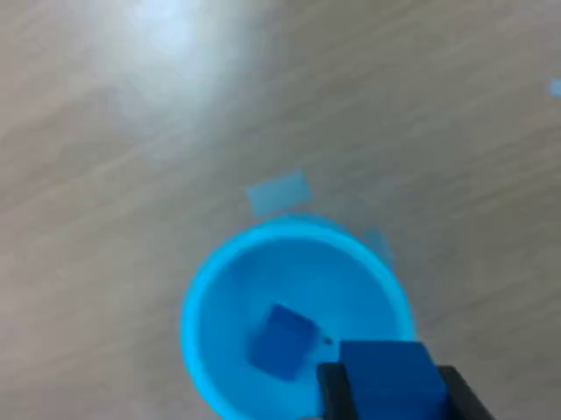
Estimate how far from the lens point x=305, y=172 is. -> 29.1 centimeters.
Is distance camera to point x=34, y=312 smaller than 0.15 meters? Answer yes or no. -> No.
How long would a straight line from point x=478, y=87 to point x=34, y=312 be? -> 27.6 centimeters.
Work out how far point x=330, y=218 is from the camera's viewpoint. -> 29.5 centimeters.
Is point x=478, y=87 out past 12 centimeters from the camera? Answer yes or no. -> Yes.
